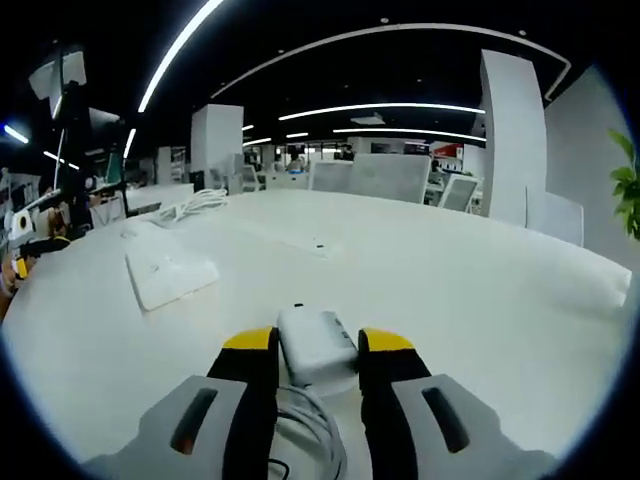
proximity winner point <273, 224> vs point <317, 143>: point <273, 224>
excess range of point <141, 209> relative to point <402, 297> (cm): 134
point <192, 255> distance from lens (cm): 20
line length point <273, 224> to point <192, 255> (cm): 23
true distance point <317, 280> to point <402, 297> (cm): 9
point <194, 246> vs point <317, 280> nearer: point <317, 280>
